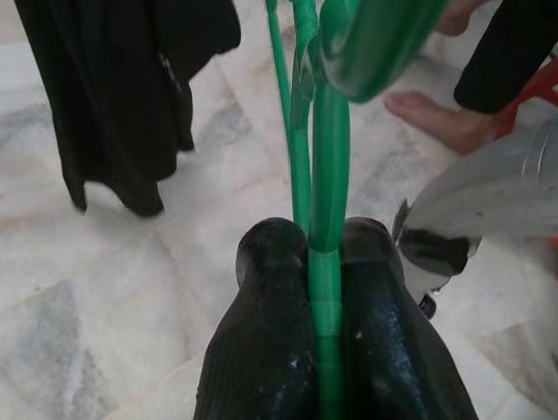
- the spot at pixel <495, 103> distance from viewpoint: 837 millimetres
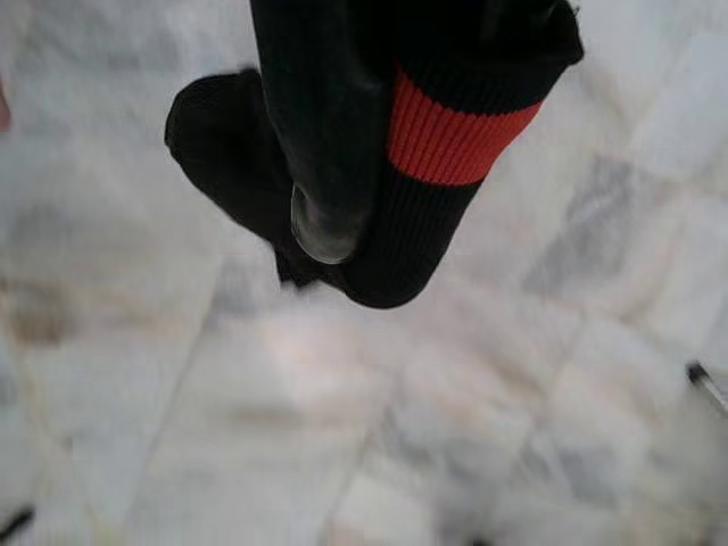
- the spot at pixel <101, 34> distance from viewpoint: 565 millimetres
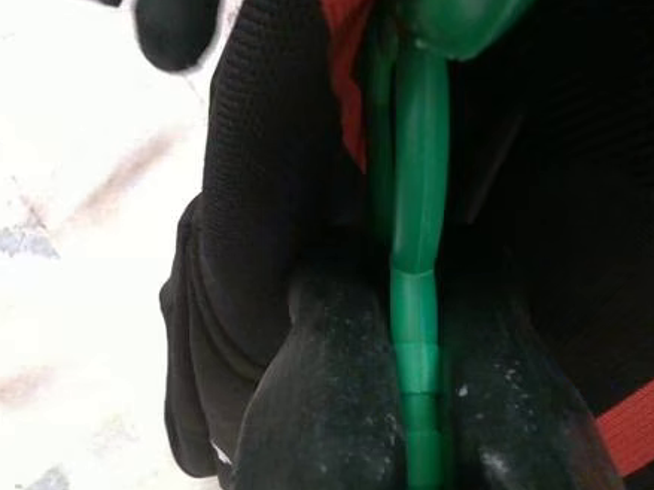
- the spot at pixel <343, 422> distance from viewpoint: 56 millimetres
